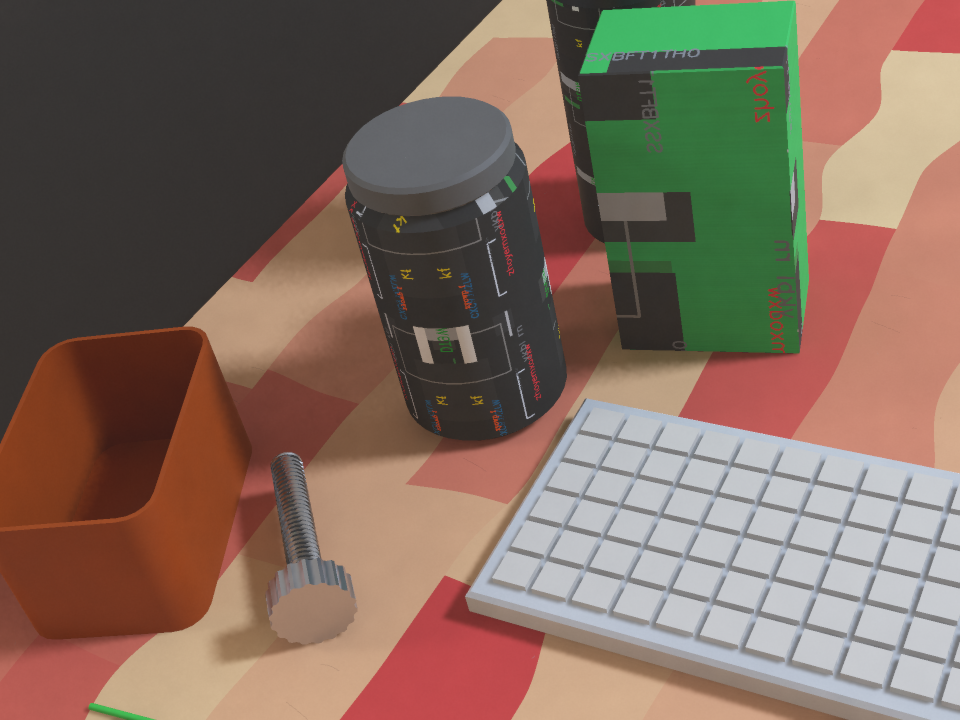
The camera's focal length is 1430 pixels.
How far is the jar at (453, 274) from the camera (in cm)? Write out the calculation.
Actual size ≈ 16.6 cm
Edges: (419, 100), (487, 439)
Size in pixels = √((487 − 419)² + (439 − 100)²) = 346 px
Distance = focal length × actual size ÷ size in pixels = 1430 × 16.6 ÷ 346 = 68.6 cm
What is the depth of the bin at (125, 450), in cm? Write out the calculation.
Actual size ≈ 14.9 cm
Edges: (125, 634), (126, 333)
Size in pixels = √((126 − 125)² + (634 − 333)²) = 301 px
Distance = focal length × actual size ÷ size in pixels = 1430 × 14.9 ÷ 301 = 70.8 cm
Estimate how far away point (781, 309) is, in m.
0.694
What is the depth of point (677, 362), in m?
0.723
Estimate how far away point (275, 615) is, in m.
0.611
